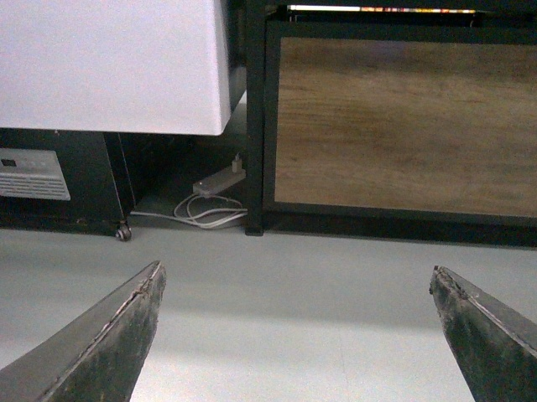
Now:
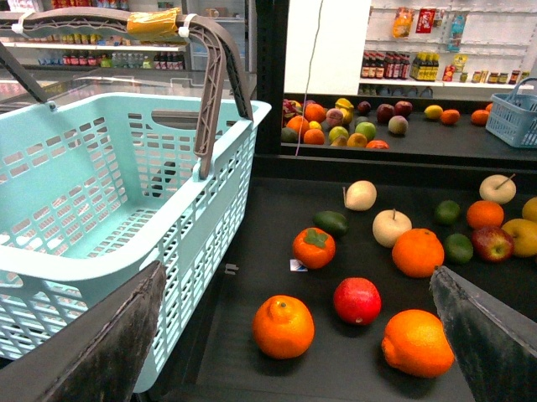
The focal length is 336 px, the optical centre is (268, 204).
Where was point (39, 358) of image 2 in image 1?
on the gripper
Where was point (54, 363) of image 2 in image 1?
on the gripper
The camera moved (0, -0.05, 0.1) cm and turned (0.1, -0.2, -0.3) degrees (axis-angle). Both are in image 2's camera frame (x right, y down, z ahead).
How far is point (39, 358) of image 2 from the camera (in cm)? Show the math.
Match in image 1: it moves with the camera, so can't triangulate
Depth by eye ≈ 6.3 cm
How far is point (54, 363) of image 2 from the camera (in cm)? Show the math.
Match in image 1: it moves with the camera, so can't triangulate
Depth by eye ≈ 6.1 cm
